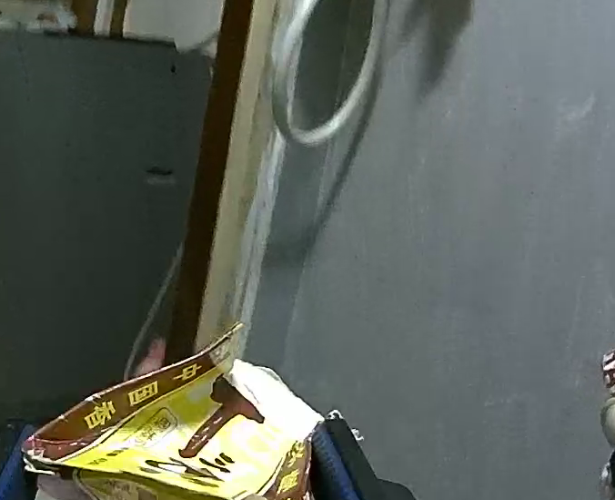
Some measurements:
Q1. How much distance separates the camera from the open doorway @ (4, 39)?
A1. 84.0 centimetres

Q2. How far apart, point to point, are the looped white hose @ (340, 48) and the grey wall @ (577, 130)?
A2. 40.4 centimetres

Q3. Tell me how far into the scene the looped white hose @ (340, 48) sits, measured from the camera.
A3. 84.4 centimetres

